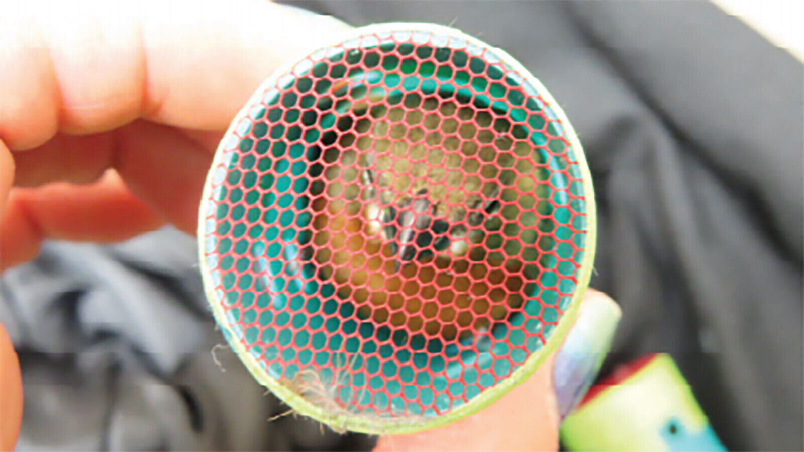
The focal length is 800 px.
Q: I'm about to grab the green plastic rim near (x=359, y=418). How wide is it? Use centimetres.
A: I'd put it at 4.1cm.
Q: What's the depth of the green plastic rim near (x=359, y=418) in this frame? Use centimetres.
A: Depth: 8.1cm.
